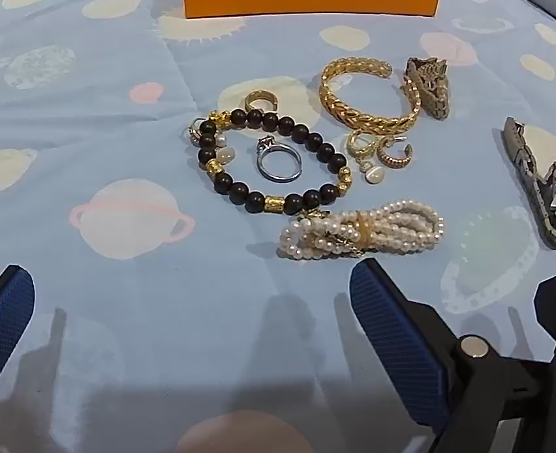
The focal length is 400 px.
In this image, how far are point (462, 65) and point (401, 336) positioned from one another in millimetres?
221

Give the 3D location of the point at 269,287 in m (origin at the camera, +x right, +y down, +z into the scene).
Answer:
(-0.002, 0.022, 0.146)

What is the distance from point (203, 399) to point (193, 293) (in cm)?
4.0

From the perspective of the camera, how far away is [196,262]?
150 mm

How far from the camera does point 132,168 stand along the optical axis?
6.83 inches

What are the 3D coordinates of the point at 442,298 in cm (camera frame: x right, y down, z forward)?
(6.5, 3.0, 14.7)

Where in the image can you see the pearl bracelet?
(362, 233)

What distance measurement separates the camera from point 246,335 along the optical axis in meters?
0.136

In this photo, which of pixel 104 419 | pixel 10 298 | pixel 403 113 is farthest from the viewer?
pixel 403 113

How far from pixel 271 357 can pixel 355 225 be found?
0.056 m

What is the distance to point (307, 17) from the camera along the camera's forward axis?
0.263 metres

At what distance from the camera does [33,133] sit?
0.182 metres

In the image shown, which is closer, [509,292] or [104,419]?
[104,419]

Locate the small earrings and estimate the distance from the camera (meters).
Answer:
(382,153), 0.184 meters

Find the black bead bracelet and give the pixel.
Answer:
[271,159]

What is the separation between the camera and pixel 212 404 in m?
0.121

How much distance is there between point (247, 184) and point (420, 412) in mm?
120

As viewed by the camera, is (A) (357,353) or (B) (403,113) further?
(B) (403,113)

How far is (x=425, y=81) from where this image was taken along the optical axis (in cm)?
21.2

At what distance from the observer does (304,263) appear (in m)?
0.153
